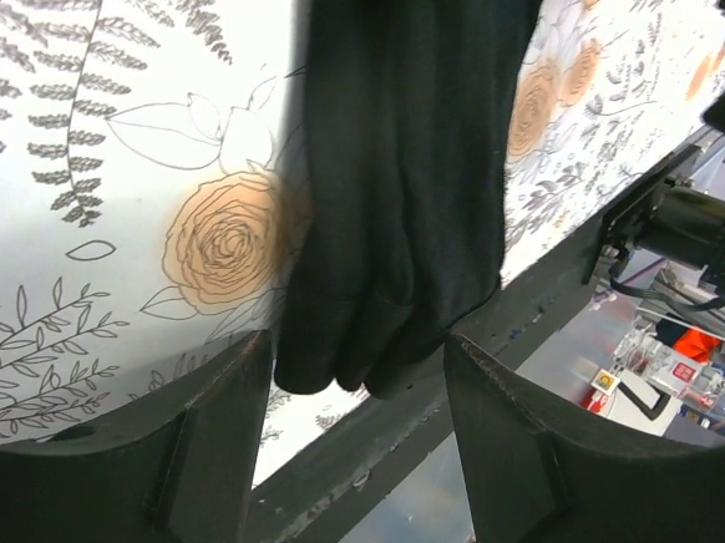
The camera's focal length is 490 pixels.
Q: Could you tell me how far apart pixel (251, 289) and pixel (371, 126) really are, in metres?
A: 0.058 metres.
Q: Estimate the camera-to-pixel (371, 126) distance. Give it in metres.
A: 0.119 metres.
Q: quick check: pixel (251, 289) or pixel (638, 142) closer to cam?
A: Pixel (251, 289).
